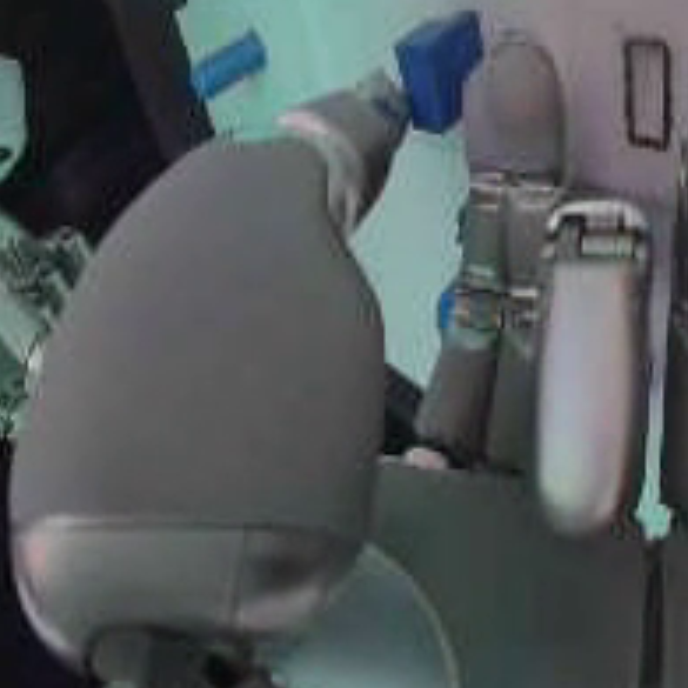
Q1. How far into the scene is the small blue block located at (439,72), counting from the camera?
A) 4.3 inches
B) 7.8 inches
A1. A

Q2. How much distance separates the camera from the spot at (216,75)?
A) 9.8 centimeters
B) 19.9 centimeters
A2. B

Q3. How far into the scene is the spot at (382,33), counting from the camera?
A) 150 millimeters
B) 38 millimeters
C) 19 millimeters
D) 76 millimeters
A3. A

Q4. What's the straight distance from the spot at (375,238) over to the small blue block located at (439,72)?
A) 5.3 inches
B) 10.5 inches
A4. A

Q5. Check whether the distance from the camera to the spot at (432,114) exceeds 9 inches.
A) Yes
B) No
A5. B

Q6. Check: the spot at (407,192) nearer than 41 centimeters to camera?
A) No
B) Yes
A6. B

